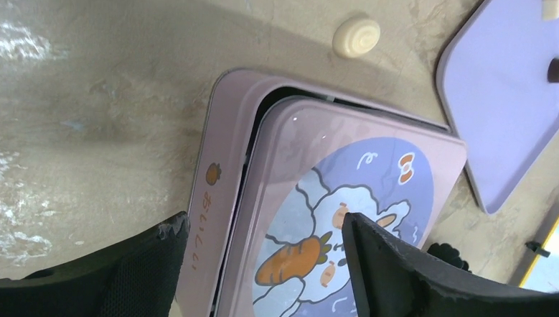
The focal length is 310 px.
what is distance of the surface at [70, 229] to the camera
176 millimetres

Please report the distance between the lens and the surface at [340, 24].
221 millimetres

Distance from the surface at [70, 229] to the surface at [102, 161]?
44 millimetres

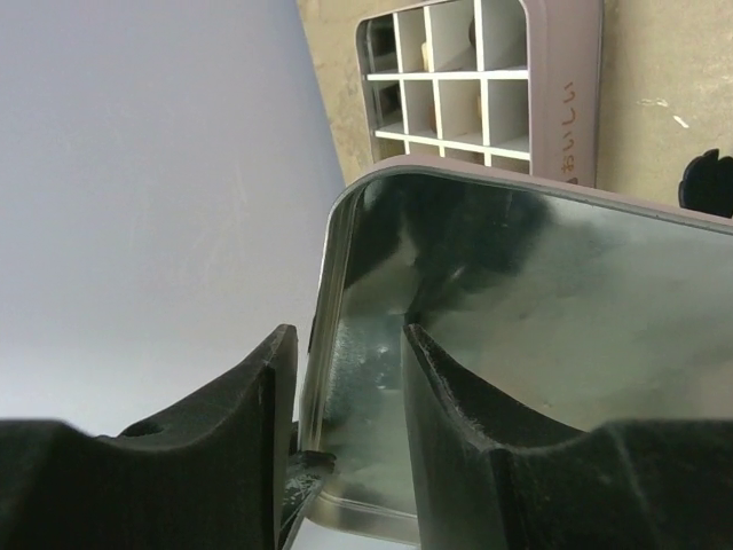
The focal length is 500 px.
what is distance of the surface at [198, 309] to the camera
620 millimetres

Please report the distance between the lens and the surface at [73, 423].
572 millimetres

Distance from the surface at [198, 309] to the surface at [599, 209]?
565 millimetres

